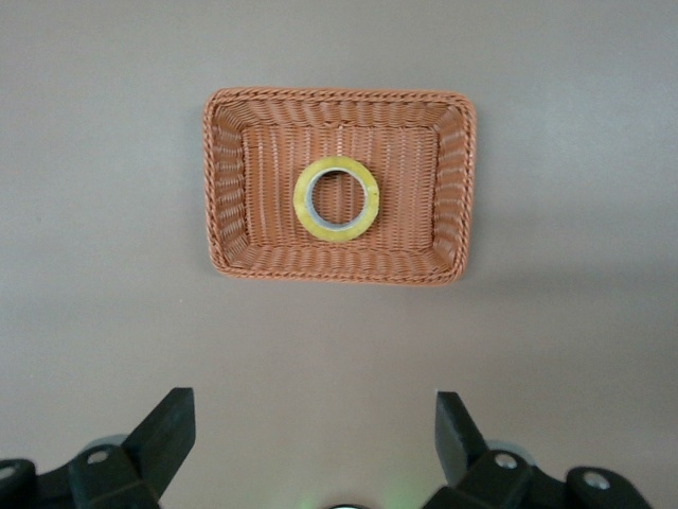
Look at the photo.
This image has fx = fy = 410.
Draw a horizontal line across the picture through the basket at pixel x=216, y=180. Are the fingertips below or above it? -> In the picture, the fingertips are below the basket at pixel x=216, y=180.
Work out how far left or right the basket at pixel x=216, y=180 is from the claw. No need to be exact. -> The side offset from the fingertips to the basket at pixel x=216, y=180 works out to 157 mm left.
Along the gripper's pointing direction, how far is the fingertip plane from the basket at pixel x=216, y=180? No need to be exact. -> The basket at pixel x=216, y=180 lies ahead of the gripper tips, along the gripper axis, by 392 mm.
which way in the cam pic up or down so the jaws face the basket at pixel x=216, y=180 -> Going by the hand-eye camera, the hand must shift toward the basket at pixel x=216, y=180 up.
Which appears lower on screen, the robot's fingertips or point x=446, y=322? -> The robot's fingertips are lower in the photo.
